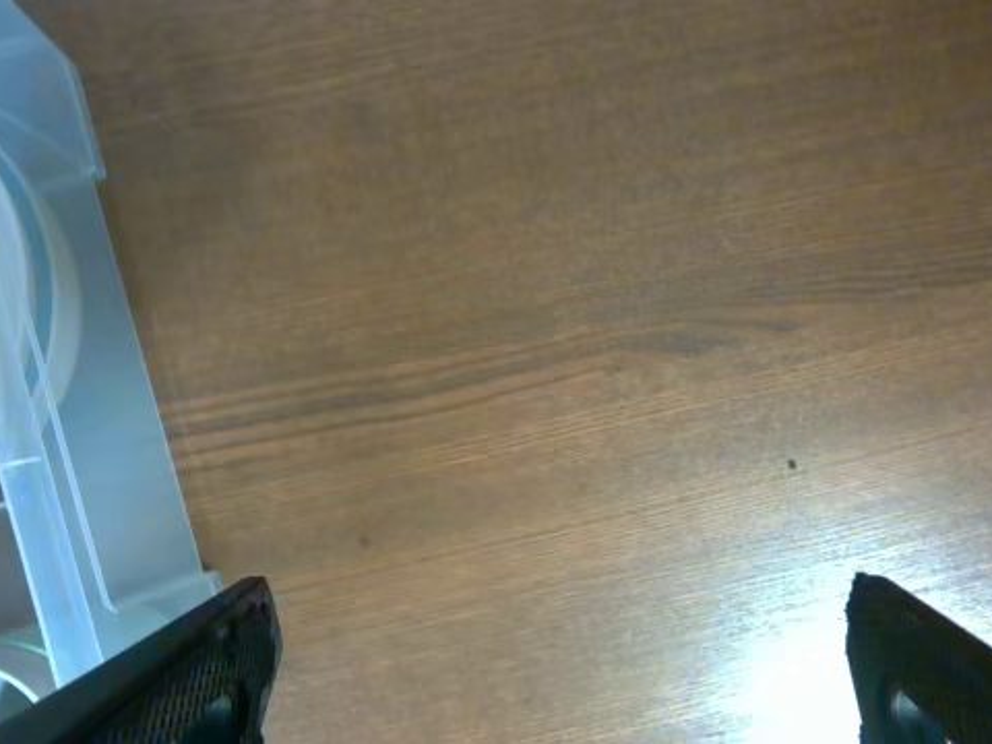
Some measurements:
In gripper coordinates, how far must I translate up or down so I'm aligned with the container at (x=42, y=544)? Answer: down by 6.8cm
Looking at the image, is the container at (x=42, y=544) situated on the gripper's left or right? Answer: left
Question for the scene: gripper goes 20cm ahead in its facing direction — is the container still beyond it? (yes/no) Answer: no
